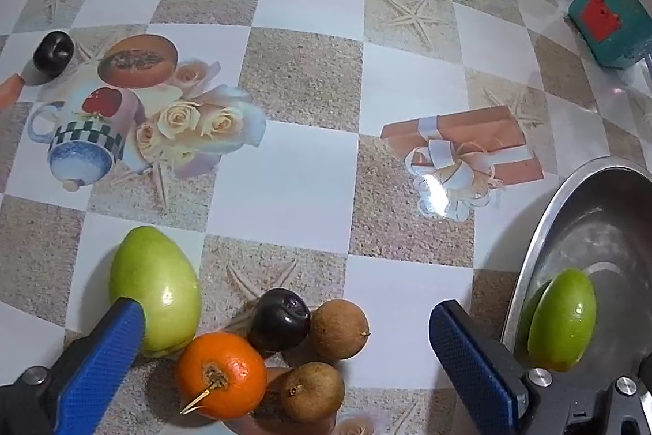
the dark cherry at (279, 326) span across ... 0.9 in
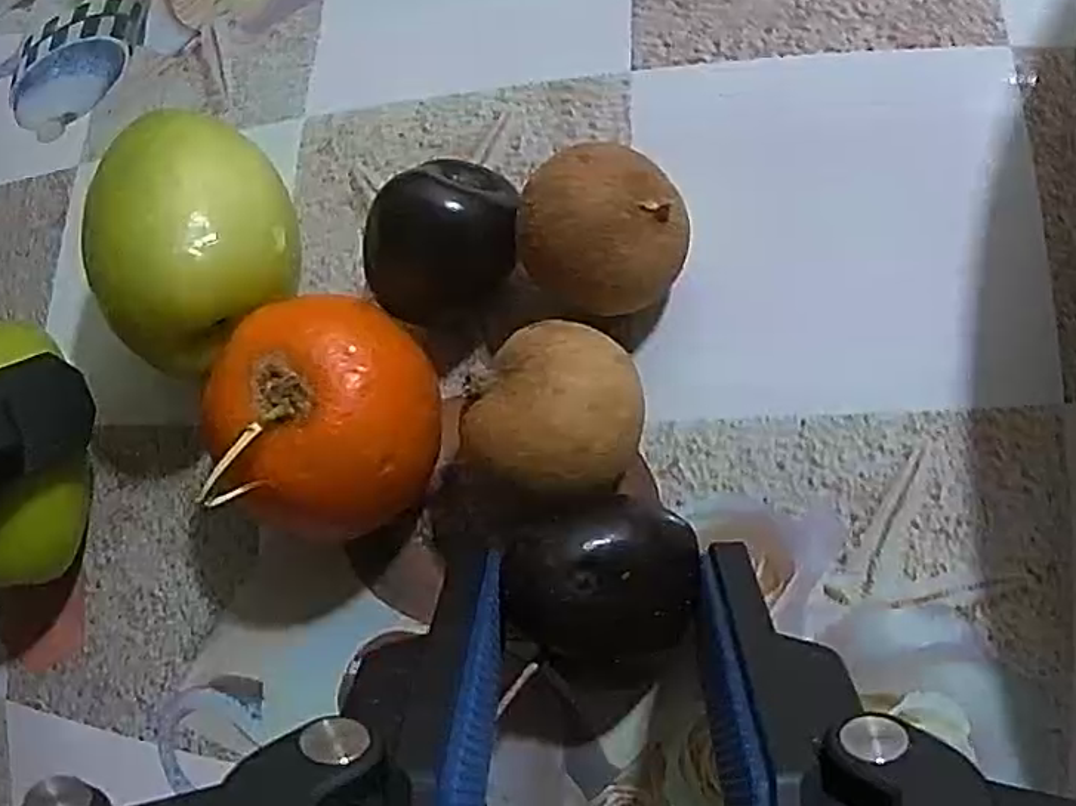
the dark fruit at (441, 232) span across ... 0.9 in
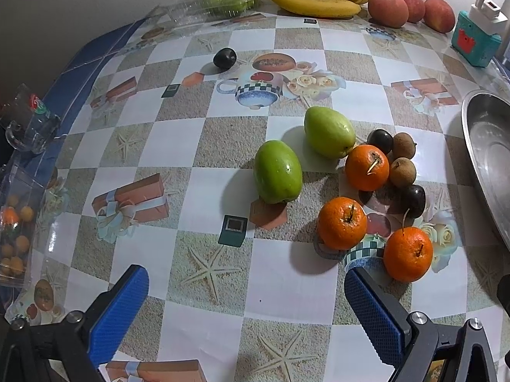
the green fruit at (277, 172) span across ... 1.4 in
